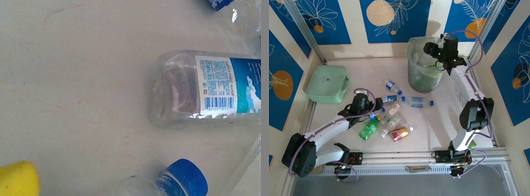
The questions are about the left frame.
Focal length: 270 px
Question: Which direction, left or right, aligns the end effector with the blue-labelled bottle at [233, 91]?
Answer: right

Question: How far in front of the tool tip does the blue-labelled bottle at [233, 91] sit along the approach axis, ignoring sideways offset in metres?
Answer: about 0.089m

